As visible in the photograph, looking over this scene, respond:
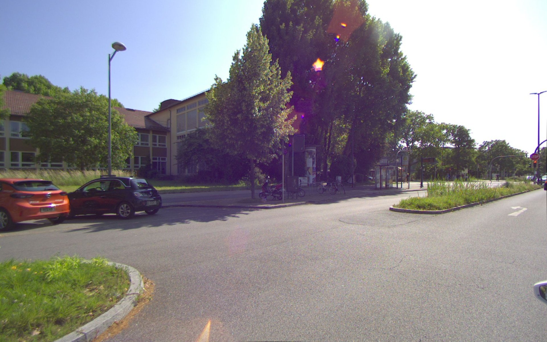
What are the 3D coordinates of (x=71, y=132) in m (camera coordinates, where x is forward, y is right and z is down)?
(24.69, -17.97, -3.44)

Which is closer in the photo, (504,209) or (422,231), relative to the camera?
(422,231)

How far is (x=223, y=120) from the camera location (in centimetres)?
1293

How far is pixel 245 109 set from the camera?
1297 cm

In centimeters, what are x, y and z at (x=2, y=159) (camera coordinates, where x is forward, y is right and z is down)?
(3883, -3778, -180)

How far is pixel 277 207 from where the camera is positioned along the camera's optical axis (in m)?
12.2

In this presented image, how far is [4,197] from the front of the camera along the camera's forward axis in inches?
302

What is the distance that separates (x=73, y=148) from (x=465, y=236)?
96.5 ft

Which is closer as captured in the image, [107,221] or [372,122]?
[107,221]

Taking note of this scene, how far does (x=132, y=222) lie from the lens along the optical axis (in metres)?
8.44

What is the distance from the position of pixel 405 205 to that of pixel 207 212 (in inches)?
304

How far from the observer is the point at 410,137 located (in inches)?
3080

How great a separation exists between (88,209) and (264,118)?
754 centimetres

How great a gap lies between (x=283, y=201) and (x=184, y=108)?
35.0 meters

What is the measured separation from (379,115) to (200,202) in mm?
25981

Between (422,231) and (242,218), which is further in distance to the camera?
(242,218)

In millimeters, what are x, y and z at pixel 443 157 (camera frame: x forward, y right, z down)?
(78996, 47153, -4224)

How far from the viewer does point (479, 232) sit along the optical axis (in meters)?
6.91

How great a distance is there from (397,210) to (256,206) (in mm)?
5869

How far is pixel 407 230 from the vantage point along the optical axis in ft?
22.8

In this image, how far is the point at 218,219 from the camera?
348 inches

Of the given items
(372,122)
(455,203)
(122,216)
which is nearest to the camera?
(122,216)

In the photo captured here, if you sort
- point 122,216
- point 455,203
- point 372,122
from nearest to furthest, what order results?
point 122,216
point 455,203
point 372,122
